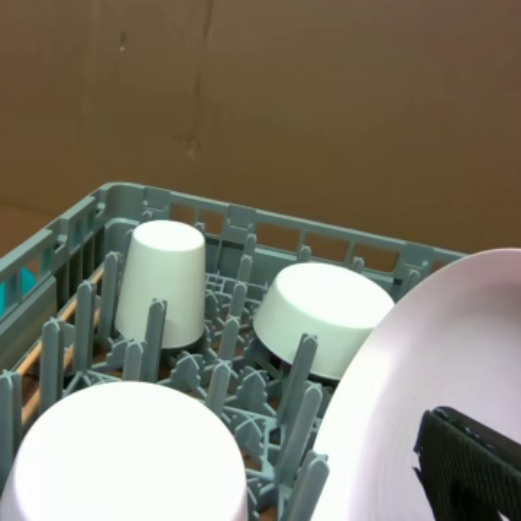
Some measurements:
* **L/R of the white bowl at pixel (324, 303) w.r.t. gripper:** right
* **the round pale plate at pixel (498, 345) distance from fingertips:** 0.187 metres
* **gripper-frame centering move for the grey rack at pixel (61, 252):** left by 0.118 metres, down by 0.091 metres
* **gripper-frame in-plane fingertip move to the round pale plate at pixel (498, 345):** right by 0.140 metres, down by 0.056 metres
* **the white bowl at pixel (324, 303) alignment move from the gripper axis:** right by 0.095 metres, down by 0.106 metres
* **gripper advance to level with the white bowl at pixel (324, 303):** 0.237 metres
